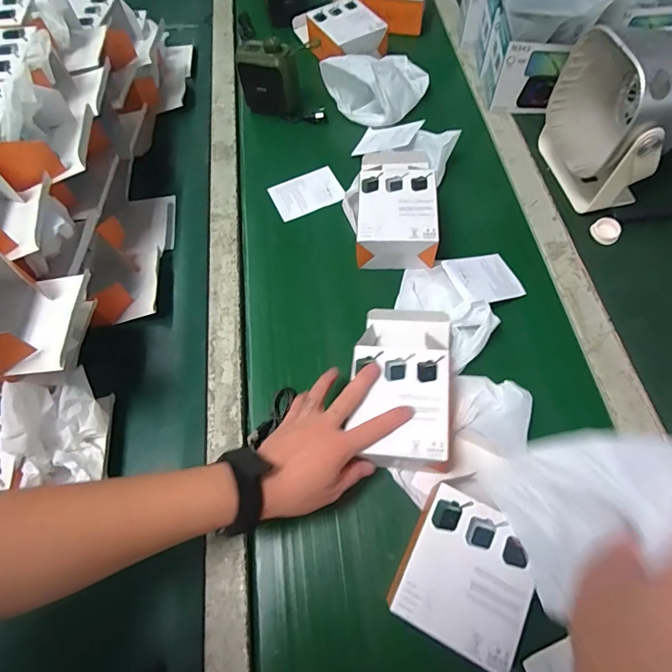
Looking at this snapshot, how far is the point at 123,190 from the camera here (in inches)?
23.80

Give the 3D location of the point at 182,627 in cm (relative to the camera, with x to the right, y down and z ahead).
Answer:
(-14.3, 26.9, 40.6)

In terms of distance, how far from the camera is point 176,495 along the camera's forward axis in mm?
321

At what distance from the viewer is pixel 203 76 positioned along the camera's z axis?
0.760m

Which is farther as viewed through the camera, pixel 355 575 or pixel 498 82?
pixel 498 82

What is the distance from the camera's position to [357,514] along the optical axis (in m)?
0.447

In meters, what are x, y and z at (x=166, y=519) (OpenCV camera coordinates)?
(-0.120, 0.130, 0.311)

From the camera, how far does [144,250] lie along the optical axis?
1.891 ft

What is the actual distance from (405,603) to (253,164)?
0.601 m

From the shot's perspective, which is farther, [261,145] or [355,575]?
[261,145]

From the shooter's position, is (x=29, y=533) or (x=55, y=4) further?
(x=55, y=4)

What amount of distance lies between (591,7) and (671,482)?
1.796ft

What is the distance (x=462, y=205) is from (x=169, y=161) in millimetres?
545

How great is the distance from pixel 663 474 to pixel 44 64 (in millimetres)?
698

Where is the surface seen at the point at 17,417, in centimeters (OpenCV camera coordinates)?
(-28.8, 7.3, 39.5)

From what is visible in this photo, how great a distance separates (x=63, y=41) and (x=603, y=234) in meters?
0.748

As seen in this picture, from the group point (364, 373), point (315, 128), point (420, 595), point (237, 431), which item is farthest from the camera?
point (315, 128)

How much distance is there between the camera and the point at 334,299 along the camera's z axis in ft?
1.846

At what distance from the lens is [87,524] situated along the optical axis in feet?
0.926

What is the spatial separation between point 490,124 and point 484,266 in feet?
0.983

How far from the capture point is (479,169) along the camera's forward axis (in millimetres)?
819

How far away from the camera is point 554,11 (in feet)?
1.734

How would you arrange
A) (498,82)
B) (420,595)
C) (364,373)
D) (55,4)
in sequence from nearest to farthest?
(420,595) → (364,373) → (55,4) → (498,82)
